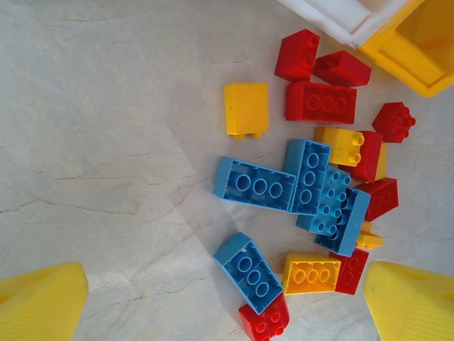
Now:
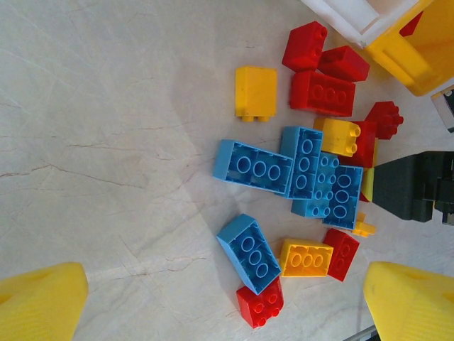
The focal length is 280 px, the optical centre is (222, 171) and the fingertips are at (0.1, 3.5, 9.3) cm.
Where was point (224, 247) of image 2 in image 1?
[221, 267]
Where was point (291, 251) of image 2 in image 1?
[293, 267]
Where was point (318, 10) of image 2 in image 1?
[308, 16]
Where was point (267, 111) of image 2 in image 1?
[260, 127]
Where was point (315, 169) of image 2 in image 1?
[321, 183]
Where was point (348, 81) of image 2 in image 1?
[348, 87]
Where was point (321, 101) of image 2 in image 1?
[318, 112]
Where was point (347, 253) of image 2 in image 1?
[355, 266]
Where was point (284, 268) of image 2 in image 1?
[286, 285]
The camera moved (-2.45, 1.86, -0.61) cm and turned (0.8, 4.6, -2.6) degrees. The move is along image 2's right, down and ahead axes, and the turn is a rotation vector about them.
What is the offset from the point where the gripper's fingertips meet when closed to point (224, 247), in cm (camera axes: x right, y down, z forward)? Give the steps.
In image 1: (221, 267)
Lens distortion: small
Without the rotation = (221, 267) rotated by (-0.8, -4.6, 2.6) degrees = (194, 271)
Parallax in x = 194 - 224 = -30 px
Pixels from centre = 194 - 222 = -28 px
Depth = (focal length * move right - pixels from centre * move ahead) / parallax = (280 * (-2.45) - (-28) * (-0.61)) / (-30) = (-686 - 17.08) / (-30) = -703.08 / (-30) = 23.4 cm
Right of the camera = (x - centre x) * depth / focal length = (224 - 222) * 23.4 / 280 = 0.2 cm
Down from the camera = (y - centre y) * depth / focal length = (247 - 171) * 23.4 / 280 = 6.4 cm
Offset = (right, down, depth) - fingertips = (0.2, 6.4, 23.4) - (0.1, 3.5, 9.3) = (0.1, 2.9, 14.1) cm
Between the fingers? no
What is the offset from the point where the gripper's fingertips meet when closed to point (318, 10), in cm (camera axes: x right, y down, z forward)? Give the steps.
In image 1: (308, 16)
Lens distortion: small
Without the rotation = (308, 16) rotated by (-0.8, -4.6, 2.6) degrees = (290, 28)
Parallax in x = 290 - 318 = -28 px
Pixels from centre = 290 - 222 = 68 px
Depth = (focal length * move right - pixels from centre * move ahead) / parallax = (280 * (-2.45) - 68 * (-0.61)) / (-28) = (-686 - (-41.48)) / (-28) = -644.52 / (-28) = 23.0 cm
Right of the camera ~ 7.9 cm
Down from the camera ~ -13.4 cm
Offset = (right, down, depth) - fingertips = (7.9, -13.4, 23.0) - (0.1, 3.5, 9.3) = (7.8, -16.9, 13.7) cm
Between the fingers? no
